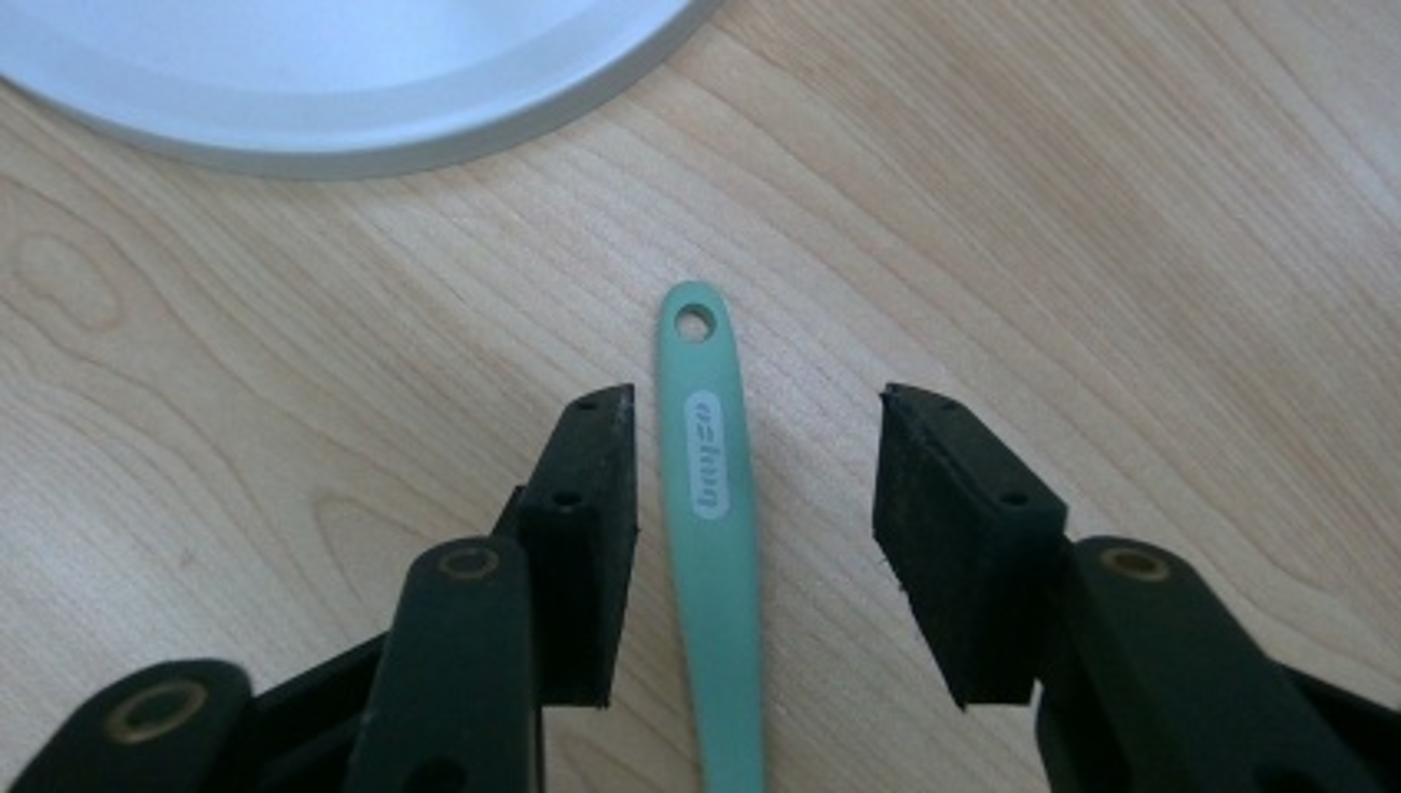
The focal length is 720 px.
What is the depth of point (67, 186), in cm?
14.3
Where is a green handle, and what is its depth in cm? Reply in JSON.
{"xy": [708, 474], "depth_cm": 14.0}
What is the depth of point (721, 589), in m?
0.139
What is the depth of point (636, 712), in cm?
14.2
